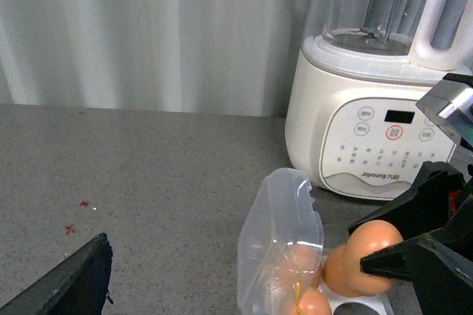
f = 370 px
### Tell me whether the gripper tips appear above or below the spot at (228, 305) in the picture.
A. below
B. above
B.

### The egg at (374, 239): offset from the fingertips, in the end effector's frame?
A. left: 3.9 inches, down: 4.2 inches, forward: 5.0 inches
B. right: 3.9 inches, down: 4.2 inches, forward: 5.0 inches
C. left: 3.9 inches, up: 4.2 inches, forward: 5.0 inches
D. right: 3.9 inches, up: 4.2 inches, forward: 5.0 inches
B.

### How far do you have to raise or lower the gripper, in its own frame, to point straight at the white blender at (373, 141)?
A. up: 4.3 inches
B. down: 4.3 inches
B.

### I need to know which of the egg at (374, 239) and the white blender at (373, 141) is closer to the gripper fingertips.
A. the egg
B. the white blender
A.

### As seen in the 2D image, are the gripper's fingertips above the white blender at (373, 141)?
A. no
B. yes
A.

